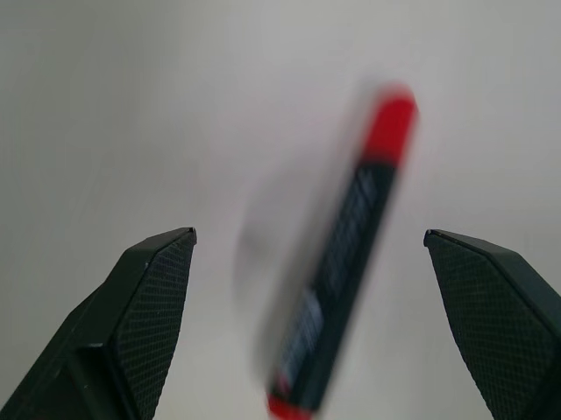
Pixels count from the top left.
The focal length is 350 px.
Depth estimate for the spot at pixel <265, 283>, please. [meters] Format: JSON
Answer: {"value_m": 0.123}
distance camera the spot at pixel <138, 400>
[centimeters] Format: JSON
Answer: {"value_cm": 6.3}
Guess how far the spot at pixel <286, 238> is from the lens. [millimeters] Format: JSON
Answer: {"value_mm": 127}
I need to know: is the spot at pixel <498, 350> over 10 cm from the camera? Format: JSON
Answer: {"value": false}
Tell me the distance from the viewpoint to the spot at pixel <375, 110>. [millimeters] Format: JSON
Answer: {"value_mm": 139}
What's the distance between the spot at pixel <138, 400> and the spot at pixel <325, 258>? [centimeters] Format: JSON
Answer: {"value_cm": 7.6}
